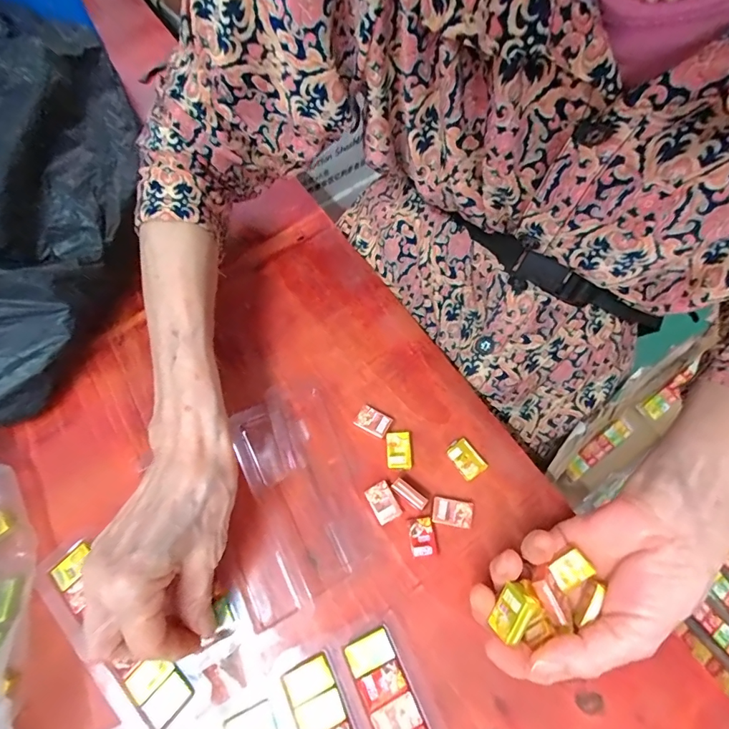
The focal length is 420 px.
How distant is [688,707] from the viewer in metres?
0.246

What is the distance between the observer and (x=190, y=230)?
0.274 metres

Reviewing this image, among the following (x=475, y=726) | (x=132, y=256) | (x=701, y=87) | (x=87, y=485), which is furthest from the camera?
(x=132, y=256)

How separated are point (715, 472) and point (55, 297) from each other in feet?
1.417

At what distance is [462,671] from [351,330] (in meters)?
0.240

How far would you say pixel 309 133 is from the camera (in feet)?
0.904

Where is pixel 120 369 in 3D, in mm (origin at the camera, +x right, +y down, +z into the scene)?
(-198, 4, 344)

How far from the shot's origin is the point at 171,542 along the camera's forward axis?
0.701ft

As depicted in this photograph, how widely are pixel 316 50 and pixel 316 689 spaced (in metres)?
0.356

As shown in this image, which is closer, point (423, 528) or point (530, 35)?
point (530, 35)

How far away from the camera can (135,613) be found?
202 mm

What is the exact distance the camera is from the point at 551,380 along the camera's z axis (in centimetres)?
35.7

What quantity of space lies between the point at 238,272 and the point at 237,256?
1.7cm

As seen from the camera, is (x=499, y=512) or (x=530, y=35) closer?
(x=530, y=35)

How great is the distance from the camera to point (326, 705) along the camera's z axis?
9.56 inches

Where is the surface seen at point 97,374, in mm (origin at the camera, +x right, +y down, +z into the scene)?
(-214, 8, 340)

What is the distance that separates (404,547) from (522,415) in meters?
0.170

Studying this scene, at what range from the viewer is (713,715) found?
0.243m

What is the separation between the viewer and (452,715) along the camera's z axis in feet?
0.795

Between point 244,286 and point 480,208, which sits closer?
point 480,208

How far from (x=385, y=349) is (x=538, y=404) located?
15.1cm

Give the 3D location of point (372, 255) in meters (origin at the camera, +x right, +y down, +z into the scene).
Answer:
(0.007, -0.099, 0.385)

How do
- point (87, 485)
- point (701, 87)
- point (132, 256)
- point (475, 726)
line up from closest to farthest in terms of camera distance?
point (701, 87) < point (475, 726) < point (87, 485) < point (132, 256)
